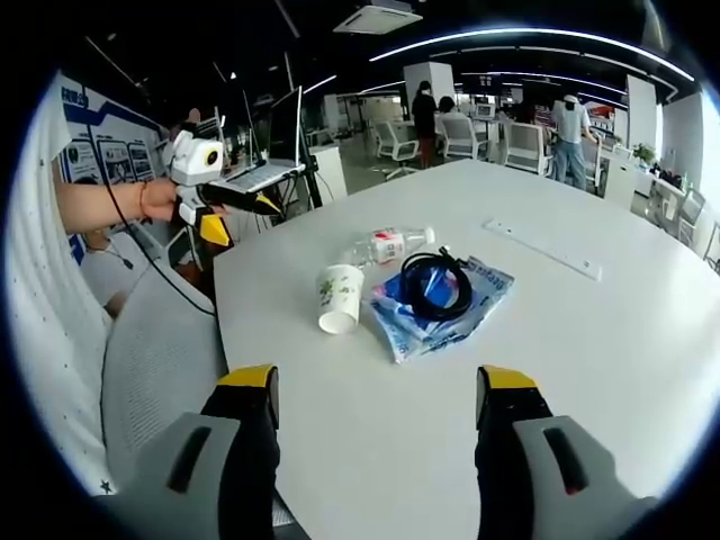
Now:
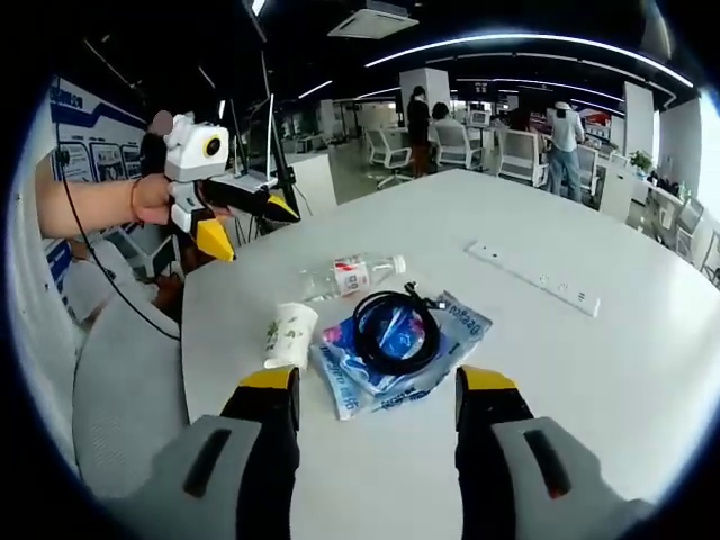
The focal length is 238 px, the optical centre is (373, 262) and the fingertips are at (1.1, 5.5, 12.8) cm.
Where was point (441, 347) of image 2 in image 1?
[473, 299]
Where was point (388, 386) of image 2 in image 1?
[434, 331]
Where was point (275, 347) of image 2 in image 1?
[331, 301]
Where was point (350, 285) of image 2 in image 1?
[388, 253]
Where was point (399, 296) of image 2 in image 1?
[435, 258]
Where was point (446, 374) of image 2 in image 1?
[479, 321]
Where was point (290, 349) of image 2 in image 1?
[345, 303]
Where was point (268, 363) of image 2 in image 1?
[324, 318]
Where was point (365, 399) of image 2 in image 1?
[414, 344]
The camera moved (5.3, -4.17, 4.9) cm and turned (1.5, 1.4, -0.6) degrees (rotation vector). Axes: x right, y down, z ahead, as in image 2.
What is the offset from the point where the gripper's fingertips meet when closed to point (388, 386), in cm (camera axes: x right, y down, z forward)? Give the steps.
Same point in image 1: (434, 331)
Lens distortion: too large to triangulate
Depth ≈ 23.6 cm
Right of the camera ≈ 1.7 cm
Down from the camera ≈ 13.7 cm
From the fingertips = (right, down, depth) − fingertips = (1.7, 13.7, 23.6) − (1.1, 5.5, 12.8) = (0.6, 8.2, 10.8) cm
If I closed now, would that point be between the fingertips? no
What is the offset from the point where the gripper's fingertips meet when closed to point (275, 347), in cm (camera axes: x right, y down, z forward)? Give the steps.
Same point in image 1: (331, 301)
Lens distortion: too large to triangulate
Depth ≈ 24.8 cm
Right of the camera ≈ -11.5 cm
Down from the camera ≈ 9.9 cm
From the fingertips = (right, down, depth) − fingertips = (-11.5, 9.9, 24.8) − (1.1, 5.5, 12.8) = (-12.6, 4.4, 12.0) cm
If I closed now, would that point be between the fingertips? no
